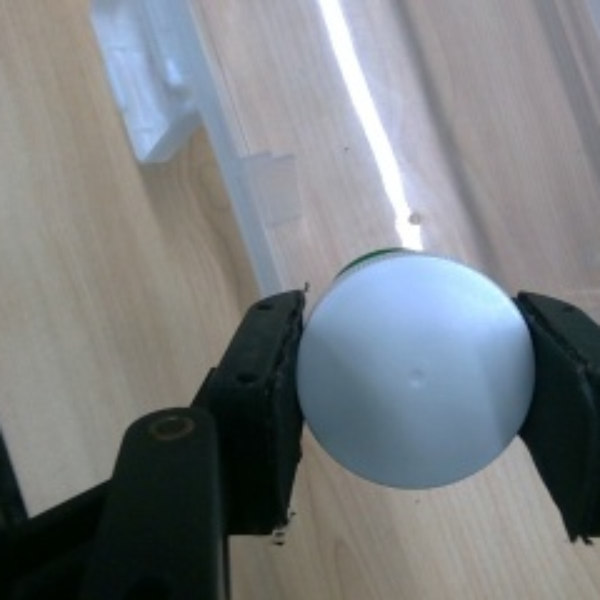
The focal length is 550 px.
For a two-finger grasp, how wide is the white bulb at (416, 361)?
about 0.038 meters

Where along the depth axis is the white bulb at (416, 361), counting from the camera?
about 0.085 meters

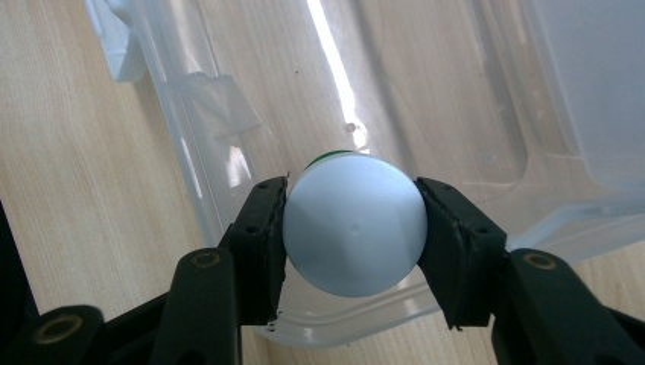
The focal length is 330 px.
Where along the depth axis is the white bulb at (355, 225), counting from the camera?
about 0.085 meters

